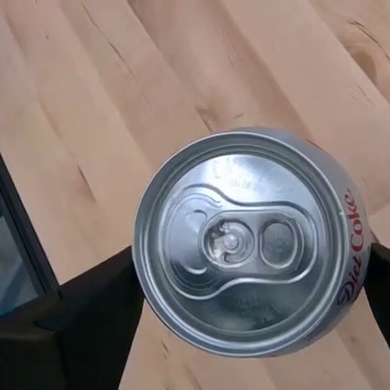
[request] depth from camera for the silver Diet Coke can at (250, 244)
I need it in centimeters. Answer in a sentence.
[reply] It's 8.3 centimeters away.
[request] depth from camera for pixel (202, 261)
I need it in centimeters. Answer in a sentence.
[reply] It's 8.5 centimeters away.
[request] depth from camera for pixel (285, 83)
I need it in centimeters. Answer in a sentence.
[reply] It's 19.6 centimeters away.
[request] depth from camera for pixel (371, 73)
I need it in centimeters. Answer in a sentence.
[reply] It's 17.8 centimeters away.
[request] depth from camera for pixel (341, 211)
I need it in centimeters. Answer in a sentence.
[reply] It's 7.9 centimeters away.
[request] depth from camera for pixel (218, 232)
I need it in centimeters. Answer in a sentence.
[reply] It's 8.5 centimeters away.
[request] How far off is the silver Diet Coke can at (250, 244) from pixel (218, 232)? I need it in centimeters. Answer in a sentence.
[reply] The distance is about 0.8 centimeters.
